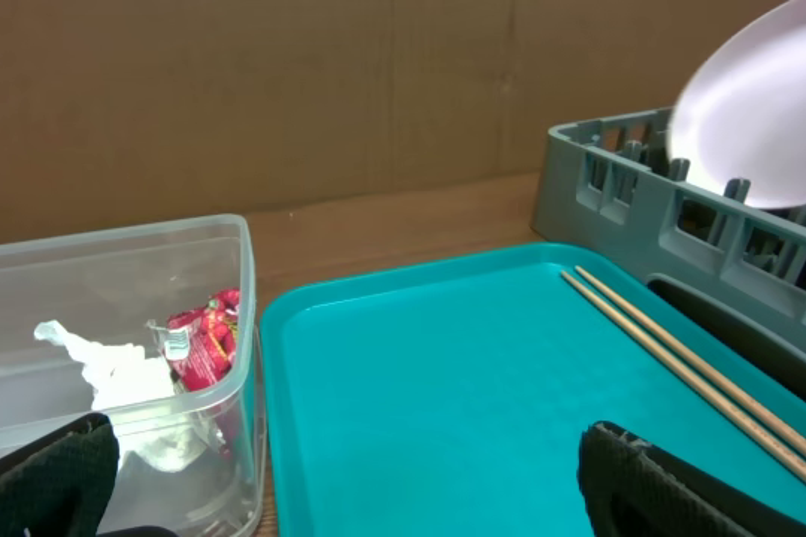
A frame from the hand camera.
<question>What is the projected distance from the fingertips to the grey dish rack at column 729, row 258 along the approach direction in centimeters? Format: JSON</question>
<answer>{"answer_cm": 21.9}</answer>
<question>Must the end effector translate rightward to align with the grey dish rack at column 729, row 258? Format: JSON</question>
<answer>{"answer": true}</answer>
